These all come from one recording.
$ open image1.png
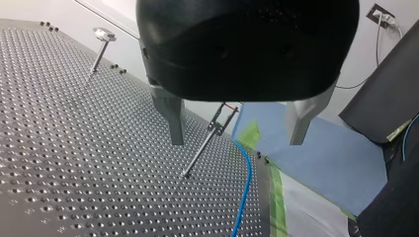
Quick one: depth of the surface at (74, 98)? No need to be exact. 61 cm
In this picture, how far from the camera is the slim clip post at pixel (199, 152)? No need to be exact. 57 cm
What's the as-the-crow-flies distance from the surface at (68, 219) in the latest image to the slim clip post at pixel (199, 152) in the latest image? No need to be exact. 27 cm
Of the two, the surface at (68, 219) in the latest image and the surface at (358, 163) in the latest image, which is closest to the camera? the surface at (68, 219) in the latest image
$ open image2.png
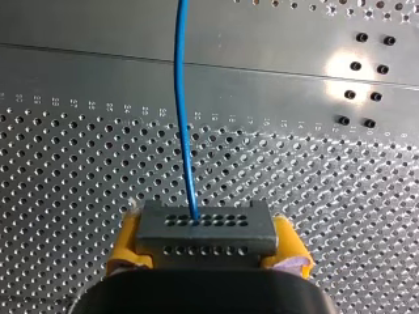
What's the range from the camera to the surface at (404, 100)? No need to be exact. 45 cm
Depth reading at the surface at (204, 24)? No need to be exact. 42 cm
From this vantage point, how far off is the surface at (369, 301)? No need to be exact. 53 cm
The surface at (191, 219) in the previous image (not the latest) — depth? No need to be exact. 48 cm
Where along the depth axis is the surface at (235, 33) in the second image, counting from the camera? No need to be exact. 43 cm
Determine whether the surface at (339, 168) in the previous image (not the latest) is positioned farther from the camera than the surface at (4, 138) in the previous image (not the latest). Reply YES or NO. YES
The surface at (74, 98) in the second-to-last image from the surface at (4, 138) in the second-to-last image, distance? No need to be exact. 22 cm
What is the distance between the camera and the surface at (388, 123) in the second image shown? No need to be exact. 46 cm
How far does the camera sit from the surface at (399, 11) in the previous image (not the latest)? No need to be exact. 140 cm
